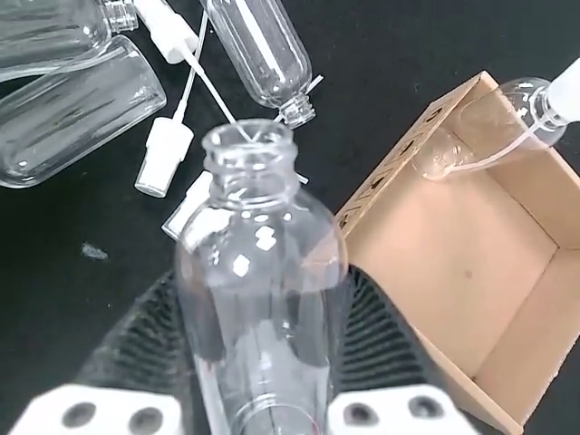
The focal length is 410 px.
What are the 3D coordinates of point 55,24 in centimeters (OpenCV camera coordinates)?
(-12.0, -10.0, 21.7)

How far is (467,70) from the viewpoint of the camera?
306 millimetres

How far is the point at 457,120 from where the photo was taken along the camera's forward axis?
0.281 m

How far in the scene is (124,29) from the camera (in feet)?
0.799

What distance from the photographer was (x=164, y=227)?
0.243 meters

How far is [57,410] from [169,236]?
17.3cm

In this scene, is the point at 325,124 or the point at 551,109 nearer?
the point at 551,109

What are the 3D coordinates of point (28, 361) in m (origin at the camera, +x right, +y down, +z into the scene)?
(-0.138, 0.080, 0.222)

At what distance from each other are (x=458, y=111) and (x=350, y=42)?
0.087 meters

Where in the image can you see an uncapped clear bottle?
[258,263]

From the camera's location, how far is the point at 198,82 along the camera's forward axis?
255mm

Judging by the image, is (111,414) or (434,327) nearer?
(111,414)

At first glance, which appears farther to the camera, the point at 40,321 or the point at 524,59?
the point at 524,59

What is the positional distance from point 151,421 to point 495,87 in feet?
0.832

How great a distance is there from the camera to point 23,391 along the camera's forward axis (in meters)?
0.220

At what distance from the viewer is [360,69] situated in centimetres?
28.5

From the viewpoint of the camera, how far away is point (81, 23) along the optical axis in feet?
0.742

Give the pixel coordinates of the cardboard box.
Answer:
[390, 194]

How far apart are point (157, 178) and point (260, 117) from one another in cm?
7.7
